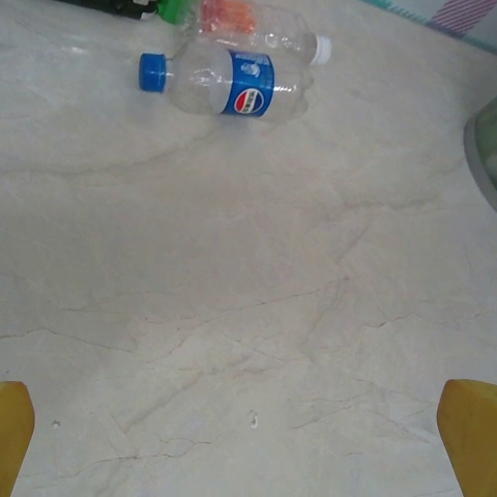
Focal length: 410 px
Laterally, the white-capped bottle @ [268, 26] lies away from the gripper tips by 4 centimeters to the right.
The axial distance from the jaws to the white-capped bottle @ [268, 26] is 39 centimeters.
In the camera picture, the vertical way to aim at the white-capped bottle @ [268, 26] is up.
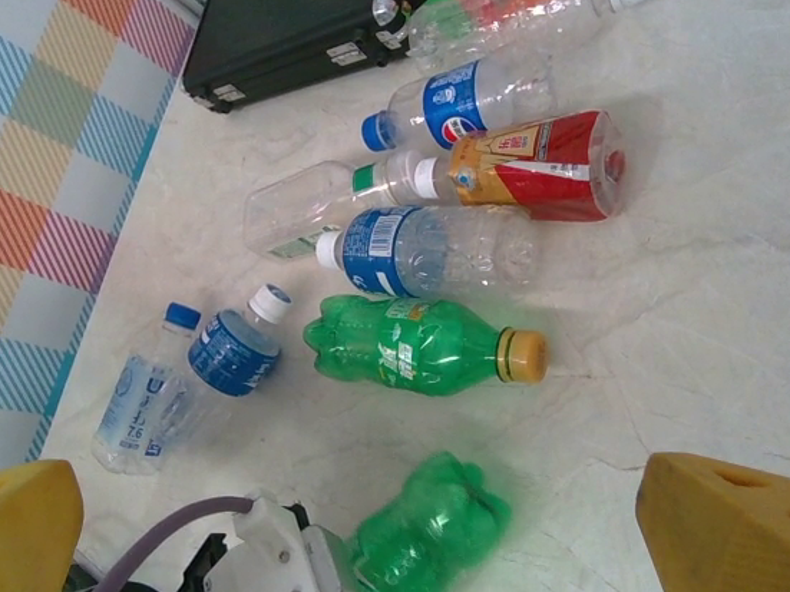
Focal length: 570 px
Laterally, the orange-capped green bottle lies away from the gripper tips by 4 centimeters to the right.
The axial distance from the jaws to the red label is 25 centimeters.
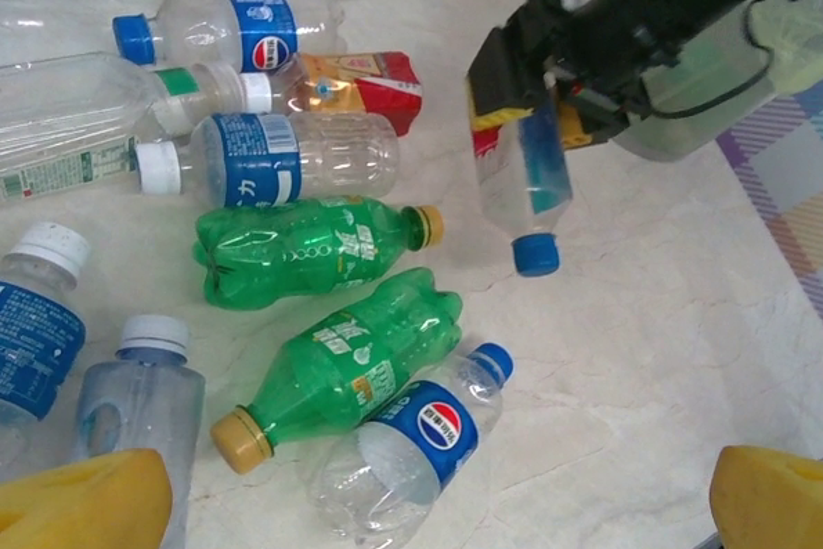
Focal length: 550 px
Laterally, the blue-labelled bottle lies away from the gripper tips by 1 centimeter to the left.
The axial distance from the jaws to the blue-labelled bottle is 15 centimeters.
